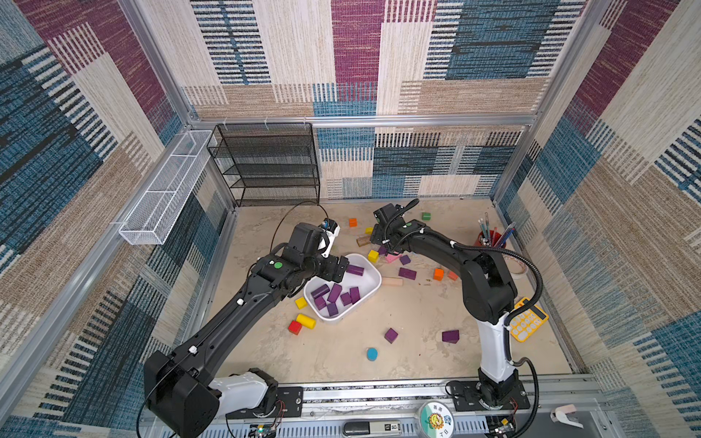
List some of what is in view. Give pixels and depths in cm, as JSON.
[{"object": "purple cube", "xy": [391, 335], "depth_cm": 84.5}, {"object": "yellow cylinder block", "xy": [310, 323], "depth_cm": 87.2}, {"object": "black wire mesh shelf", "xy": [250, 156], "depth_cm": 108.0}, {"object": "blue round disc block", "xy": [372, 353], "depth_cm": 80.5}, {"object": "red cube block", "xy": [295, 327], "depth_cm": 87.1}, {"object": "white wire mesh basket", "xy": [154, 215], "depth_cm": 72.6}]
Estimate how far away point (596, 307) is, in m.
0.768
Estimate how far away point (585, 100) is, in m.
0.781
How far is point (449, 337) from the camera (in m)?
0.861
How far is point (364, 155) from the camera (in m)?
1.107
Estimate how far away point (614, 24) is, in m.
0.693
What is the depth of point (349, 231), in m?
1.122
